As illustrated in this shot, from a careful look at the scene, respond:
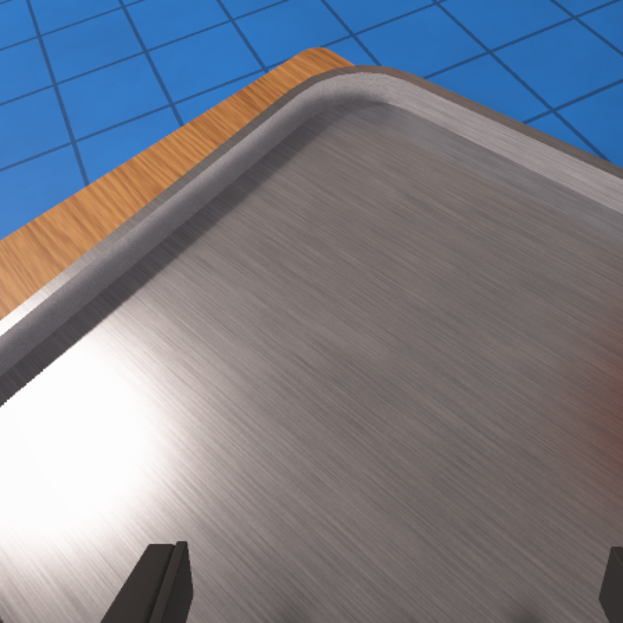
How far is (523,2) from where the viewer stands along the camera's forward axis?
0.887ft

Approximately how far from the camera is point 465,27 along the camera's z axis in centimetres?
26.6

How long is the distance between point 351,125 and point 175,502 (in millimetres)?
155

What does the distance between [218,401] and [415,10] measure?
213mm

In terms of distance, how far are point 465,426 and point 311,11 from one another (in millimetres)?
223

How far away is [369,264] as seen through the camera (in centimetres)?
19.9

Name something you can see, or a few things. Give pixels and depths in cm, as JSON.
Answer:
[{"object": "tray", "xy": [355, 405], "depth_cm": 17.4}]

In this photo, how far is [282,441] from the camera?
0.564 ft

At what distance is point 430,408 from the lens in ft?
0.56

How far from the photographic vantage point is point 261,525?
6.33 inches

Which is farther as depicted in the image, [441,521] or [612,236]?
[612,236]

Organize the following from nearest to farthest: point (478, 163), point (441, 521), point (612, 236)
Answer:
point (441, 521)
point (612, 236)
point (478, 163)

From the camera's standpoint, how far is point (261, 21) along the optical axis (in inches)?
11.39

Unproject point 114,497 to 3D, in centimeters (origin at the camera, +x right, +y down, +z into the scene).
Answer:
(-5.5, 5.2, 17.1)

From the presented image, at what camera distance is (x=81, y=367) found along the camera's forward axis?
195mm

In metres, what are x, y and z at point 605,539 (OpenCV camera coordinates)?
(0.074, 0.057, 0.146)

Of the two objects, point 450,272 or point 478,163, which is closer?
point 450,272
